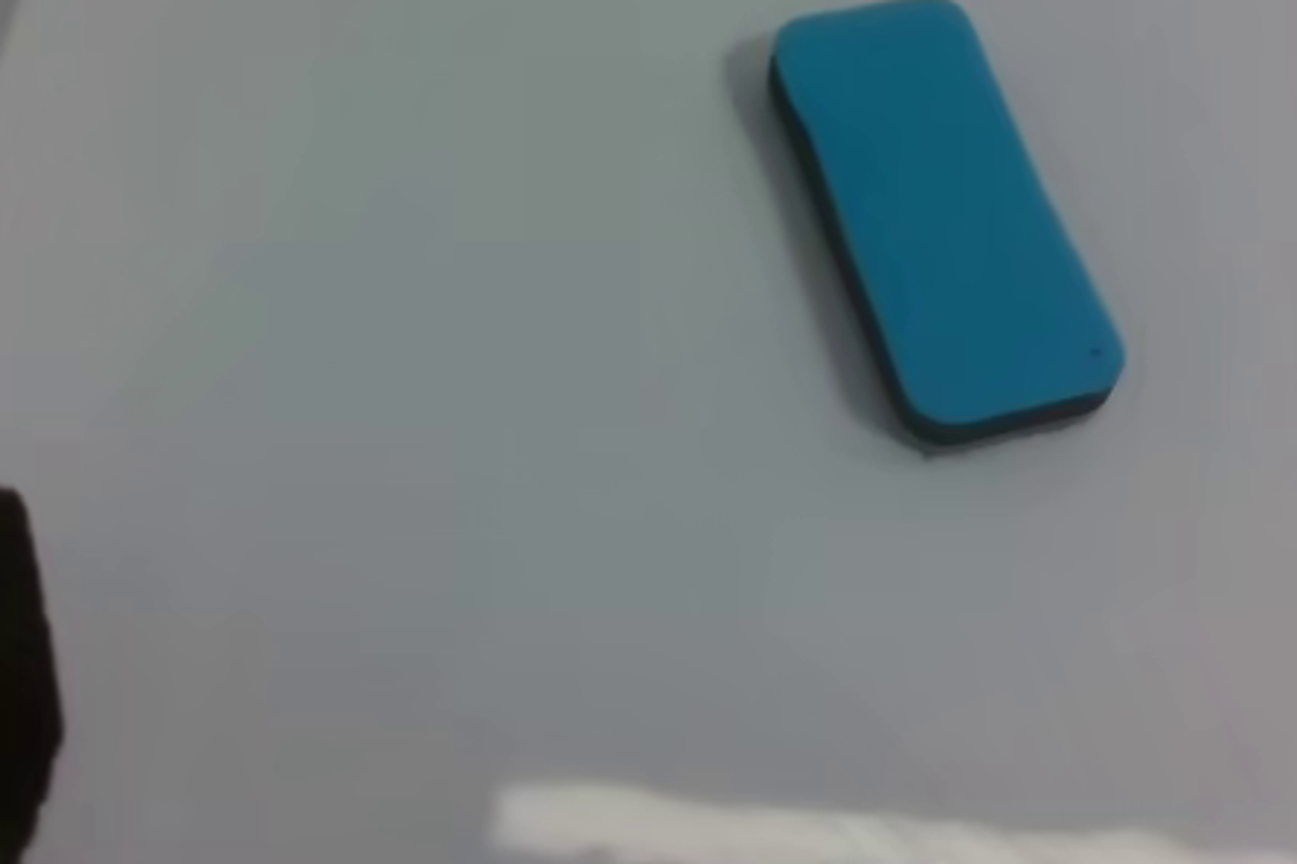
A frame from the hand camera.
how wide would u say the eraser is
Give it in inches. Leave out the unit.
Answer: 1.9
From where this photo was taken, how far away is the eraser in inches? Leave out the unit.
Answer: 14.8
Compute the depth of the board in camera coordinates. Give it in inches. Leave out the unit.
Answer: 15.2
